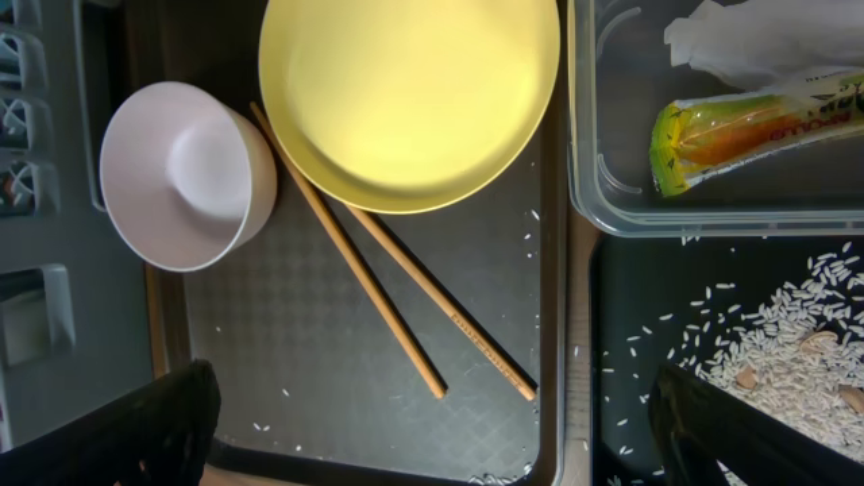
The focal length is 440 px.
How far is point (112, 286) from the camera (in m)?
0.329
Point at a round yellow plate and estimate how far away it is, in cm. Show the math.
Pixel: (407, 81)
Endpoints: (265, 106), (546, 106)
Apparent span = 546 - 265 = 281 px
True span ~ 17.7 cm
Distance = focal length * true span / apparent span = 440 * 17.7 / 281 = 27.7 cm
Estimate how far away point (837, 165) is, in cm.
22.3
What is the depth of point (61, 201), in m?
0.295
